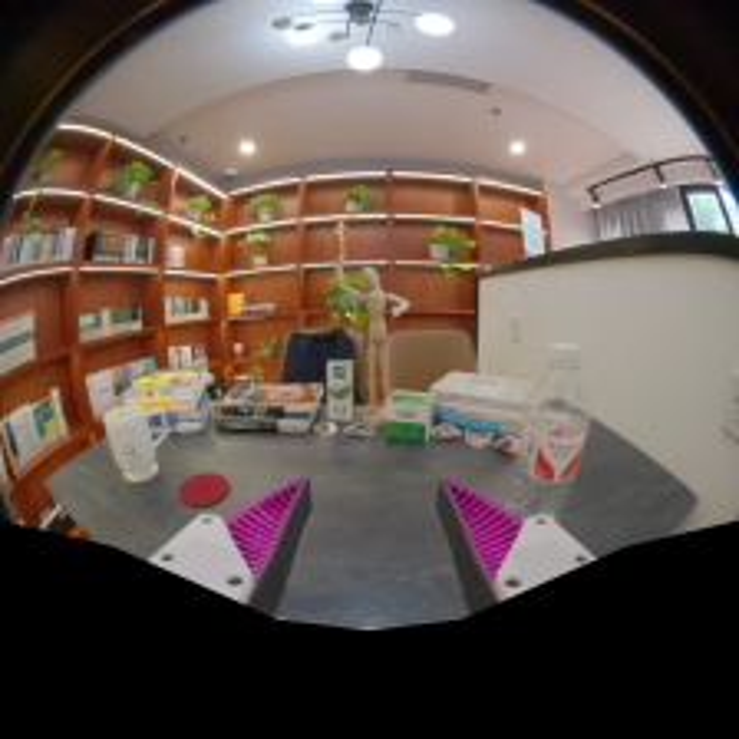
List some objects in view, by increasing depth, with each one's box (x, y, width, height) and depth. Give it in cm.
1. clear plastic bottle: [505, 343, 86, 175]; 20.1 cm
2. red round coaster: [178, 472, 53, 36]; 35.0 cm
3. green and white box: [386, 389, 49, 53]; 51.7 cm
4. green and white box: [327, 360, 26, 62]; 60.3 cm
5. brown chair: [389, 330, 89, 63]; 122.2 cm
6. brown chair: [284, 330, 82, 72]; 123.3 cm
7. potted green plant: [185, 195, 29, 49]; 181.7 cm
8. potted green plant: [343, 185, 30, 26]; 217.1 cm
9. potted green plant: [244, 195, 40, 26]; 217.3 cm
10. potted green plant: [429, 224, 46, 60]; 221.1 cm
11. potted green plant: [238, 231, 33, 36]; 231.5 cm
12. potted green plant: [327, 274, 43, 53]; 235.5 cm
13. wooden bookshelf: [0, 122, 551, 403]; 238.5 cm
14. potted green plant: [247, 337, 33, 46]; 257.6 cm

